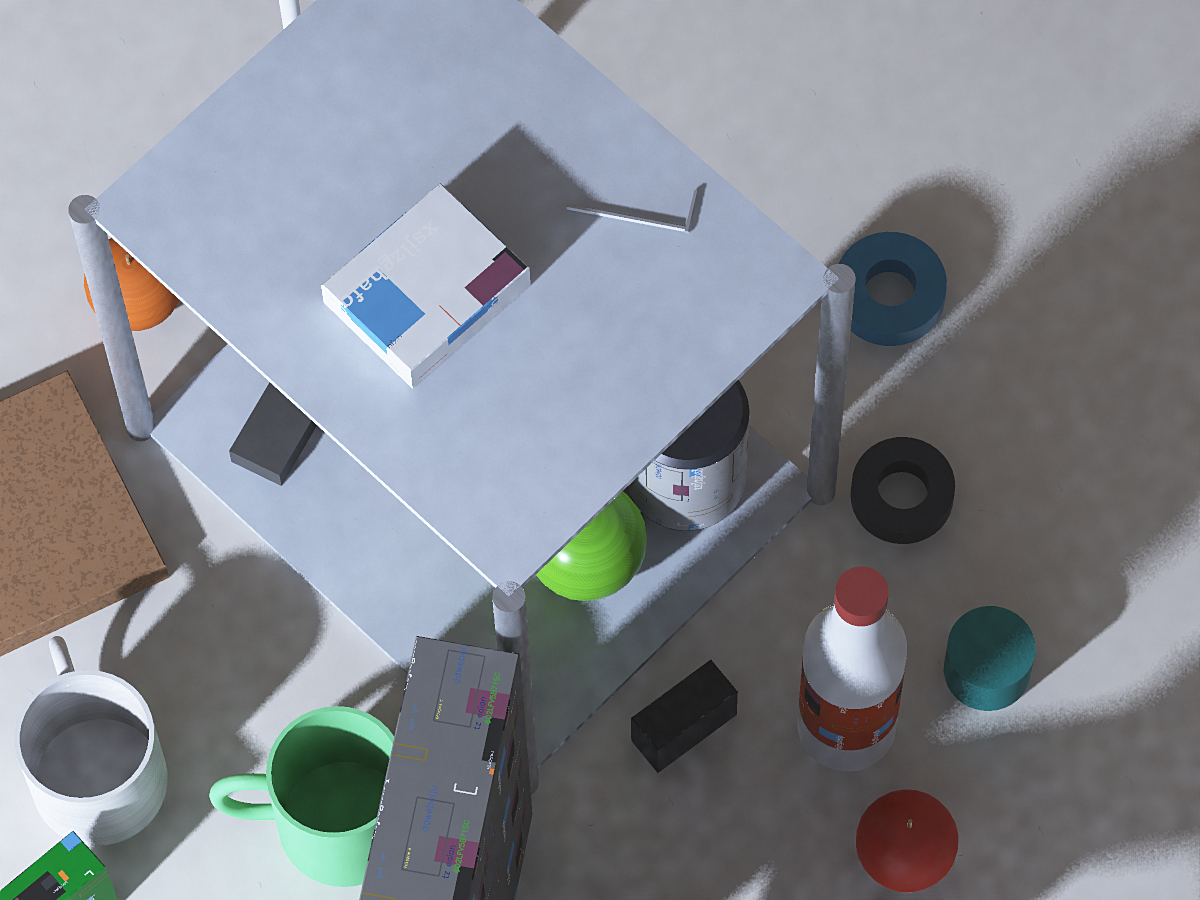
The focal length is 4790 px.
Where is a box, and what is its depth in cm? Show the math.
Position in the image: (426, 285)
Edges: (363, 340), (488, 230)
Span in pixels = sqrt((488 - 363)**2 + (340 - 230)**2) = 167 px
True span ~ 9.3 cm
Distance from the camera = focal length * true span / span in pixels = 4790 * 9.3 / 167 = 266.7 cm
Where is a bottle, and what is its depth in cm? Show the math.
Position in the image: (852, 675)
Edges: (802, 663), (903, 674)
Span in pixels = sqrt((903 - 802)**2 + (674 - 663)**2) = 102 px
True span ~ 5.8 cm
Distance from the camera = focal length * true span / span in pixels = 4790 * 5.8 / 102 = 272.4 cm
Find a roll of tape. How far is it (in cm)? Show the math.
Position in the image: (907, 264)
Edges: (886, 232), (905, 343)
Span in pixels = sqrt((905 - 886)**2 + (343 - 232)**2) = 113 px
True span ~ 7.3 cm
Distance from the camera = focal length * true span / span in pixels = 4790 * 7.3 / 113 = 309.4 cm
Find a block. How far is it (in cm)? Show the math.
Position in the image: (272, 437)
Edges: (248, 420), (301, 451)
Span in pixels = sqrt((301 - 248)**2 + (451 - 420)**2) = 61 px
True span ~ 3.9 cm
Distance from the camera = focal length * true span / span in pixels = 4790 * 3.9 / 61 = 306.2 cm
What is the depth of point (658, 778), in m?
2.89
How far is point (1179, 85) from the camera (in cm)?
306.5
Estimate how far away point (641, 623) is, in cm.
292.5
